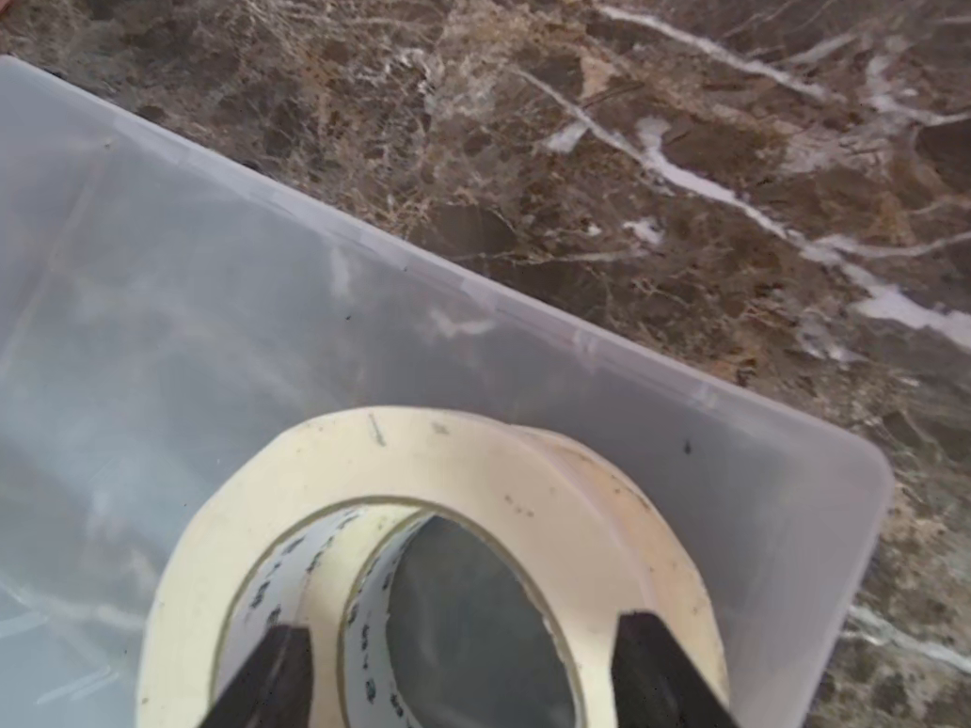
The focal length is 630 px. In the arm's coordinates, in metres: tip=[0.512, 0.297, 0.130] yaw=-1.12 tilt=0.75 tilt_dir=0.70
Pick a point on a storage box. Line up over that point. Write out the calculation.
Storage box: at (44, 371)
Where the gripper would land: (532, 566)
Error right in the image ≈ -0.196 m
Error up in the image ≈ 0.064 m
Image right, in the arm's axes = (cos(yaw), sin(yaw)) = (cos(-1.12), sin(-1.12)) = (0.436, -0.900)
Image up, in the arm's axes = (-sin(yaw), cos(yaw)) = (0.900, 0.436)
Move = error right × image right + error up × image up = -0.196 × (0.436, -0.900) + 0.064 × (0.900, 0.436) = (-0.028, 0.204) m
New position = tip + move = (0.512, 0.297) + (-0.028, 0.204) = (0.484, 0.501) m
Length of the move = √((-0.028)² + 0.204²) = 0.206 m
Already lined up (within 0.02 m)? 0.206 ≥ 0.02, so no
